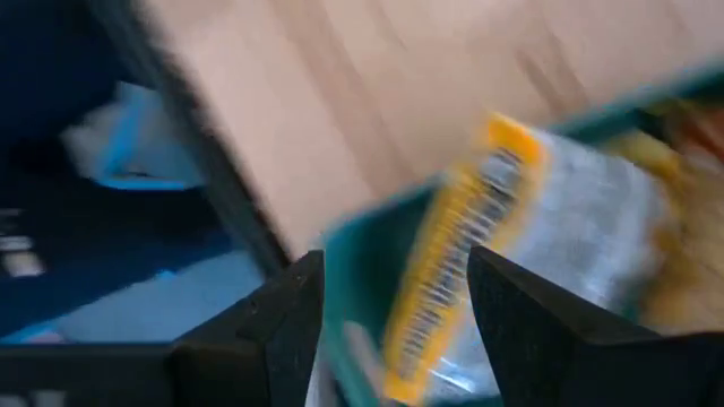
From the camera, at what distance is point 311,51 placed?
0.213 metres

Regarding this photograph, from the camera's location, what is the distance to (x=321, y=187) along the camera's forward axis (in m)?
0.229

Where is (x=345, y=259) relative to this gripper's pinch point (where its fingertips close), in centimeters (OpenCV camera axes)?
(-2.1, 1.5, 11.4)

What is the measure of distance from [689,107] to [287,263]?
0.751 ft

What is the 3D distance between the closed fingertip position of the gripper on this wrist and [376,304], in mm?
128

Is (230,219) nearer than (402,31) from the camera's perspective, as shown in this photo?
No

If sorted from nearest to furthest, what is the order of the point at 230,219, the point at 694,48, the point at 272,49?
the point at 694,48
the point at 272,49
the point at 230,219

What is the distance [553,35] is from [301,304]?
0.180 m

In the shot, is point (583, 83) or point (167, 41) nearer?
point (583, 83)

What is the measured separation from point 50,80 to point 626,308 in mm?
395

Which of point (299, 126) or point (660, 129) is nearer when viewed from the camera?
point (660, 129)

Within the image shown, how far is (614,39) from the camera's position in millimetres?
173

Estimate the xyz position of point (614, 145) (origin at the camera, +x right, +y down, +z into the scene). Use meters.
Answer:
(0.120, -0.028, 0.175)

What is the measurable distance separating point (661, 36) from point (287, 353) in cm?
20.8

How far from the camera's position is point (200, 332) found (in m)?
0.061

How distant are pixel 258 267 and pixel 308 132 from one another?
0.321 ft

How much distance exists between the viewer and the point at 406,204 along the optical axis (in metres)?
0.216

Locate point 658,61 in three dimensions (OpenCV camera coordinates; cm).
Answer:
(13.7, -6.6, 17.0)

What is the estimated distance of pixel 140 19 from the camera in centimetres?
23.8

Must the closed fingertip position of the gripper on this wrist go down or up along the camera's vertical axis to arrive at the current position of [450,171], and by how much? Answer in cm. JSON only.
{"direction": "up", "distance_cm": 3.6}

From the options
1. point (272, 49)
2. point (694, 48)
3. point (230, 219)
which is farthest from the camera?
point (230, 219)

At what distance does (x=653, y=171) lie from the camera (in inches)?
6.73

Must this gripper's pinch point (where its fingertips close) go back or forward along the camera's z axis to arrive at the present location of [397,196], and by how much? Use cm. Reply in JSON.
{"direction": "forward", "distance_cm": 10.7}

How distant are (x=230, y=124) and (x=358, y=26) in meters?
0.101

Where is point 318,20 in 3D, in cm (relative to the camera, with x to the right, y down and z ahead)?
(-2.5, -10.3, 20.9)

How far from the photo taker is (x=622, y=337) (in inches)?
2.28

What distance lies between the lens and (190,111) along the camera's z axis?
9.54 inches
